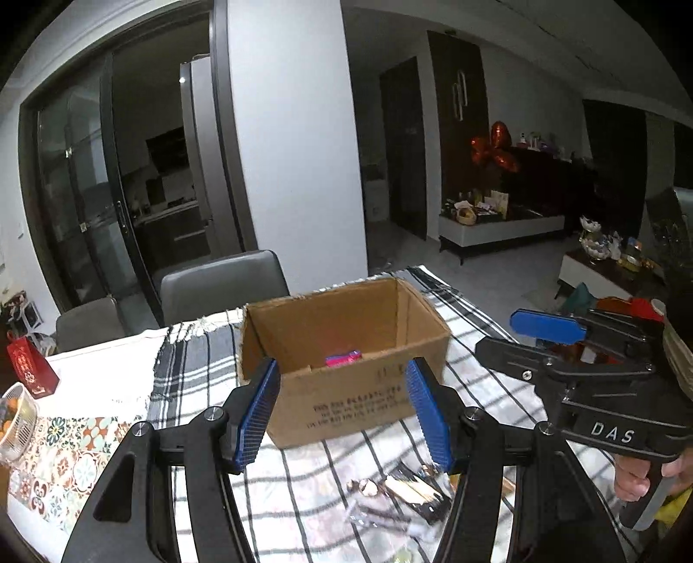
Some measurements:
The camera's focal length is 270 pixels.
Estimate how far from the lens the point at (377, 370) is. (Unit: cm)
around 26.6 centimetres

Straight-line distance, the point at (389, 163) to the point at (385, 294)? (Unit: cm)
around 332.0 centimetres

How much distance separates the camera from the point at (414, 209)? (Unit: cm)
around 293.2 centimetres

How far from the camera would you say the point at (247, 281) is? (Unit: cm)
around 68.2 centimetres

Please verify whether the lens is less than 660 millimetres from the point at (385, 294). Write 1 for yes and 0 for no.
1

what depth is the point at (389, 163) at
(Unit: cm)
around 317.8 centimetres

